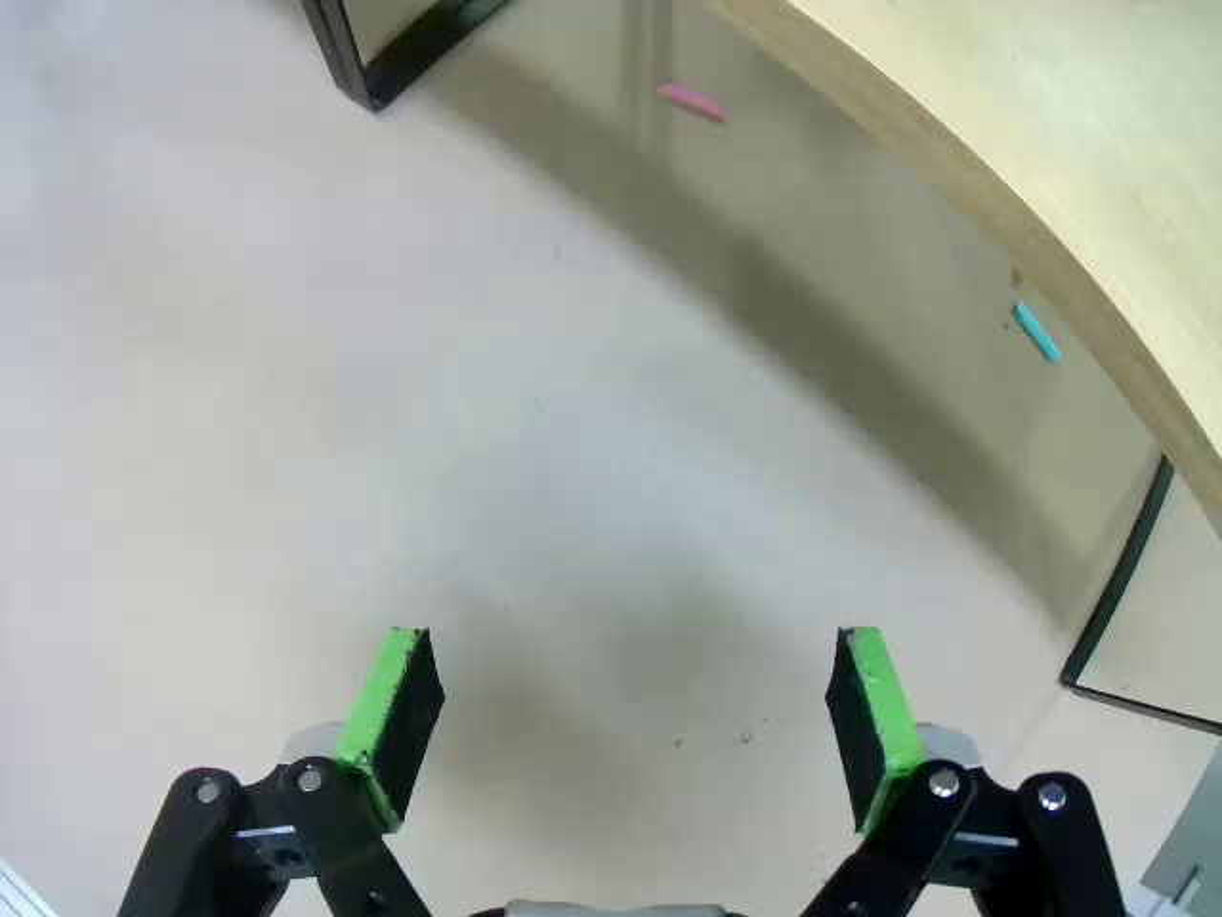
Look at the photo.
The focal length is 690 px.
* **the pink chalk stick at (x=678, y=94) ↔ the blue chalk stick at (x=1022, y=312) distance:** 180 mm
